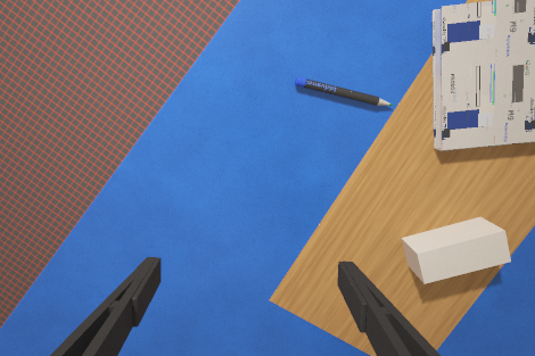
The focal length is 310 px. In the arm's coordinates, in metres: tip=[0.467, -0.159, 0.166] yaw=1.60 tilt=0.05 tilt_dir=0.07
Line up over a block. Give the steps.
Block: pixel (455, 249)
Where the gripper would land: (250, 153)
Offset right in the picture ≈ 0.209 m
Offset up in the picture ≈ -0.090 m
Picture right, in the arm's axes = (cos(yaw), sin(yaw)) = (cos(1.60), sin(1.60)) = (-0.029, 1.000)
Picture up, in the arm's axes = (-sin(yaw), cos(yaw)) = (-1.000, -0.029)
Move = offset right × picture right + offset up × picture up = 0.209 × (-0.029, 1.000) + (-0.090) × (-1.000, -0.029) = (0.084, 0.212) m
Target = tip + move = (0.467, -0.159) + (0.084, 0.212) = (0.551, 0.053) m
Distance to move = √(0.084² + 0.212²) = 0.228 m
Lined up to begin with (within 0.02 m)? 0.228 ≥ 0.02, so no
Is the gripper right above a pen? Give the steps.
Pen: pixel (339, 91)
Where the gripper would land: (250, 153)
Offset right in the picture ≈ 0.091 m
Offset up in the picture ≈ 0.067 m
Picture right, in the arm's axes = (cos(yaw), sin(yaw)) = (cos(1.60), sin(1.60)) = (-0.029, 1.000)
Picture up, in the arm's axes = (-sin(yaw), cos(yaw)) = (-1.000, -0.029)
Move = offset right × picture right + offset up × picture up = 0.091 × (-0.029, 1.000) + 0.067 × (-1.000, -0.029) = (-0.070, 0.089) m
Target = tip + move = (0.467, -0.159) + (-0.070, 0.089) = (0.397, -0.070) m
Distance to move = √((-0.070)² + 0.089²) = 0.113 m
Lined up (within 0.02 m)? 0.113 ≥ 0.02, so no
